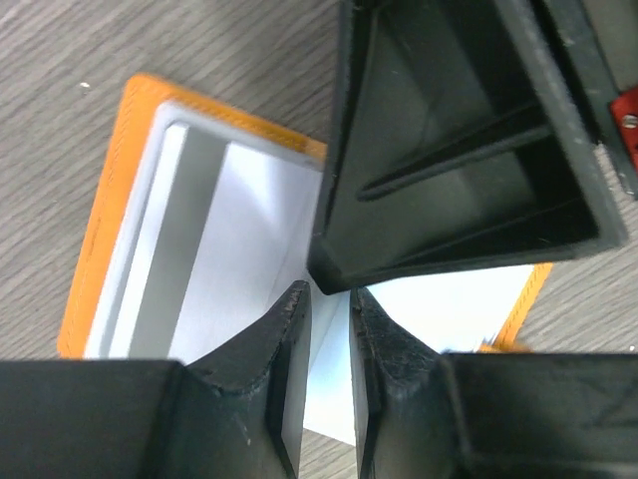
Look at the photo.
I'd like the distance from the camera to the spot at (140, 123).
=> I'd say 5.7 inches.
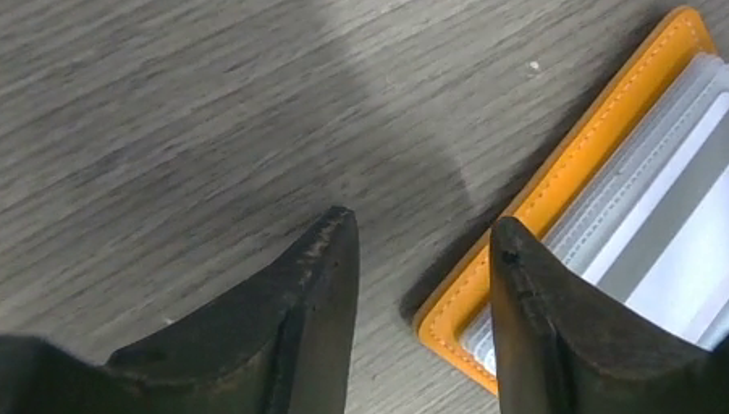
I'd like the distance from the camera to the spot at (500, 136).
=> I'd say 6.3 inches.
